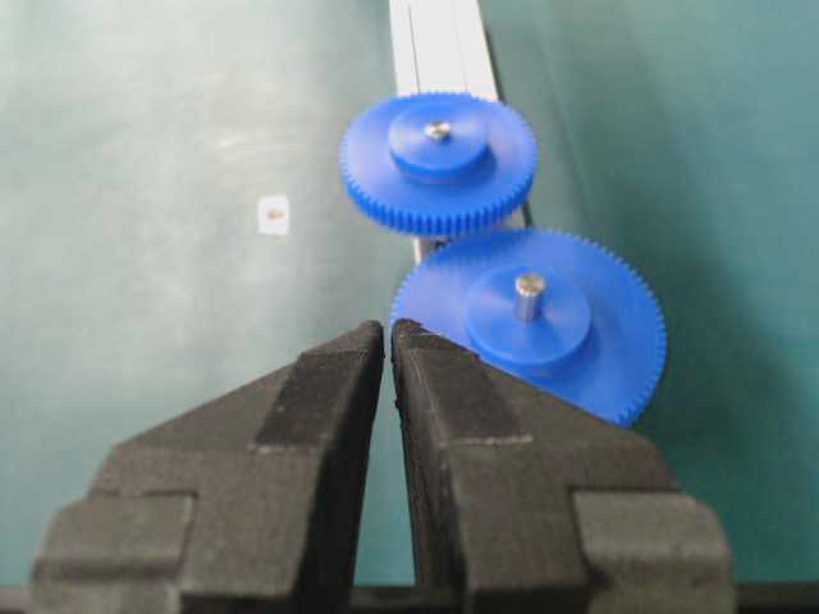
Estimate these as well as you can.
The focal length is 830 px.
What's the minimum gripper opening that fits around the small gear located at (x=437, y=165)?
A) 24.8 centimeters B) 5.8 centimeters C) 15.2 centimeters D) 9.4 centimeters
D) 9.4 centimeters
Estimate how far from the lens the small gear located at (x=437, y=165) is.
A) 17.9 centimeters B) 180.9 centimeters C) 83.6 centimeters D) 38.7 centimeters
D) 38.7 centimeters
